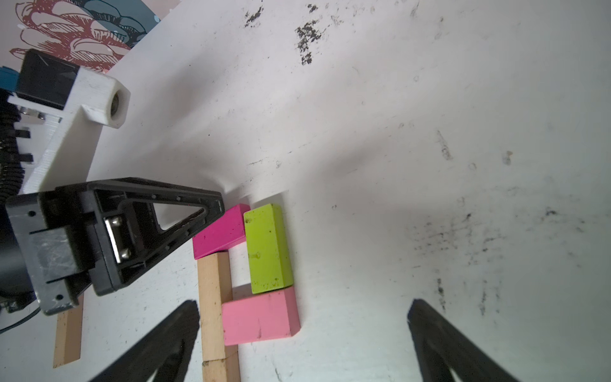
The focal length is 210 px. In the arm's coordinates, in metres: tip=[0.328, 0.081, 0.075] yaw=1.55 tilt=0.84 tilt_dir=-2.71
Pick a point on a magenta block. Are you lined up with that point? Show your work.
Magenta block: at (220, 232)
Spot straight below the gripper: (345, 290)
Error right in the picture ≈ -0.106 m
Error up in the picture ≈ 0.039 m
Picture right, in the arm's axes = (cos(yaw), sin(yaw)) = (cos(1.55), sin(1.55)) = (0.021, 1.000)
Picture up, in the arm's axes = (-sin(yaw), cos(yaw)) = (-1.000, 0.021)
Move = error right × picture right + error up × picture up = -0.106 × (0.021, 1.000) + 0.039 × (-1.000, 0.021) = (-0.041, -0.105) m
New position = tip + move = (0.328, 0.081) + (-0.041, -0.105) = (0.287, -0.024) m
Distance to move = √((-0.041)² + (-0.105)²) = 0.113 m
Lined up (within 0.02 m)? 0.113 ≥ 0.02, so no
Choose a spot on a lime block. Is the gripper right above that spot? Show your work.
Lime block: at (268, 248)
Spot straight below the gripper: (345, 290)
Error right in the picture ≈ -0.055 m
Error up in the picture ≈ 0.026 m
Picture right, in the arm's axes = (cos(yaw), sin(yaw)) = (cos(1.55), sin(1.55)) = (0.021, 1.000)
Picture up, in the arm's axes = (-sin(yaw), cos(yaw)) = (-1.000, 0.021)
Move = error right × picture right + error up × picture up = -0.055 × (0.021, 1.000) + 0.026 × (-1.000, 0.021) = (-0.027, -0.054) m
New position = tip + move = (0.328, 0.081) + (-0.027, -0.054) = (0.301, 0.027) m
Distance to move = √((-0.027)² + (-0.054)²) = 0.060 m
Lined up (within 0.02 m)? 0.060 ≥ 0.02, so no
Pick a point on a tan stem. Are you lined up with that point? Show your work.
Tan stem: at (214, 297)
Spot straight below the gripper: (345, 290)
Error right in the picture ≈ -0.108 m
Error up in the picture ≈ -0.011 m
Picture right, in the arm's axes = (cos(yaw), sin(yaw)) = (cos(1.55), sin(1.55)) = (0.021, 1.000)
Picture up, in the arm's axes = (-sin(yaw), cos(yaw)) = (-1.000, 0.021)
Move = error right × picture right + error up × picture up = -0.108 × (0.021, 1.000) + (-0.011) × (-1.000, 0.021) = (0.009, -0.108) m
New position = tip + move = (0.328, 0.081) + (0.009, -0.108) = (0.337, -0.027) m
Distance to move = √(0.009² + (-0.108)²) = 0.108 m
Lined up (within 0.02 m)? 0.108 ≥ 0.02, so no
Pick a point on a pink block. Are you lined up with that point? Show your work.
Pink block: at (259, 317)
Spot straight below the gripper: (345, 290)
Error right in the picture ≈ -0.062 m
Error up in the picture ≈ -0.020 m
Picture right, in the arm's axes = (cos(yaw), sin(yaw)) = (cos(1.55), sin(1.55)) = (0.021, 1.000)
Picture up, in the arm's axes = (-sin(yaw), cos(yaw)) = (-1.000, 0.021)
Move = error right × picture right + error up × picture up = -0.062 × (0.021, 1.000) + (-0.020) × (-1.000, 0.021) = (0.019, -0.062) m
New position = tip + move = (0.328, 0.081) + (0.019, -0.062) = (0.347, 0.019) m
Distance to move = √(0.019² + (-0.062)²) = 0.065 m
Lined up (within 0.02 m)? 0.065 ≥ 0.02, so no
